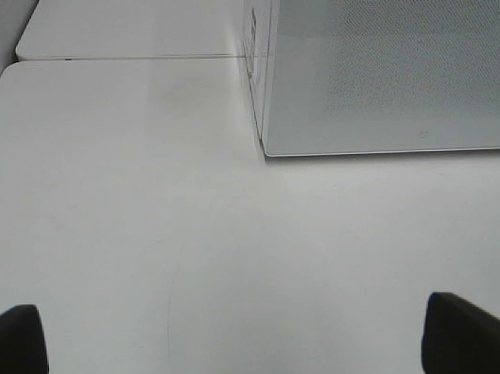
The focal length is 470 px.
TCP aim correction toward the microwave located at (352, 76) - Right: 5.0in / up: 1.1in.
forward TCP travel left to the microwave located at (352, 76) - 14.9in.
